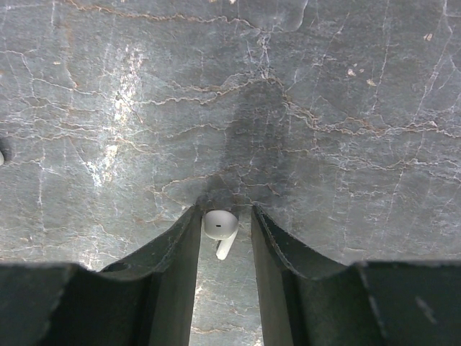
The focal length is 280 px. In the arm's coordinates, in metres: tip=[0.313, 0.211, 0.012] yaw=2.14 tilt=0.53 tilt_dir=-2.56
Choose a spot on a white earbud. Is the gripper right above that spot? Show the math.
White earbud: pixel (220, 224)
Going straight down, the gripper lands at: (225, 212)
Error right in the picture: about -0.003 m
Error up in the picture: about -0.005 m
Picture right, in the arm's axes = (cos(yaw), sin(yaw)) = (cos(2.14), sin(2.14)) = (-0.539, 0.842)
Picture up, in the arm's axes = (-sin(yaw), cos(yaw)) = (-0.842, -0.539)
Move = error right * picture right + error up * picture up = -0.003 * (-0.539, 0.842) + (-0.005) * (-0.842, -0.539) = (0.006, 0.000) m
Target = tip + move = (0.313, 0.211) + (0.006, 0.000) = (0.319, 0.211) m
Length of the move = sqrt(0.006^2 + 0.000^2) = 0.006 m
Lined up (within 0.02 m)? 0.006 < 0.02, so yes
